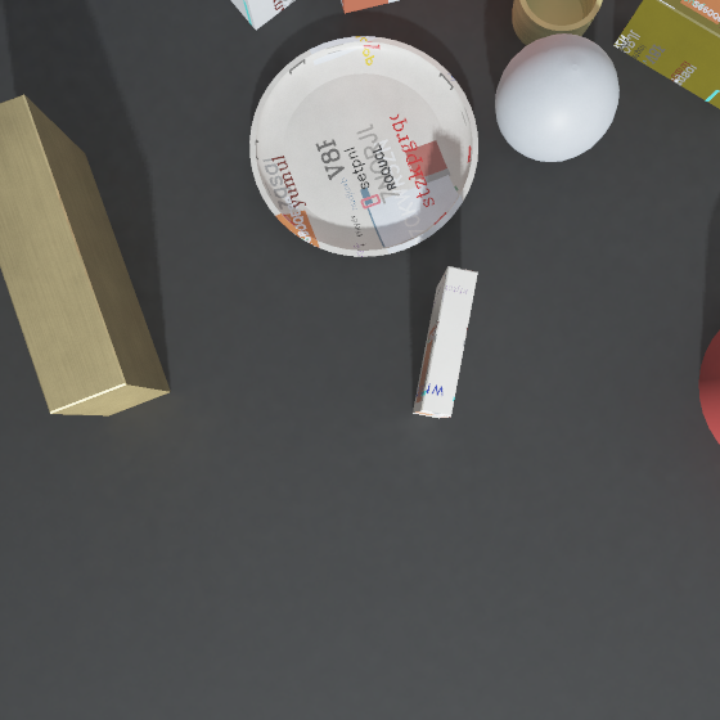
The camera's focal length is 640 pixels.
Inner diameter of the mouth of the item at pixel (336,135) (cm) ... 12.9
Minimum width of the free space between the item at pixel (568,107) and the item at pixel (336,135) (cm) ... 1.3
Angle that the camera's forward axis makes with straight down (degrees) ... 6
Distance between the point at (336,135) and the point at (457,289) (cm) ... 13.5
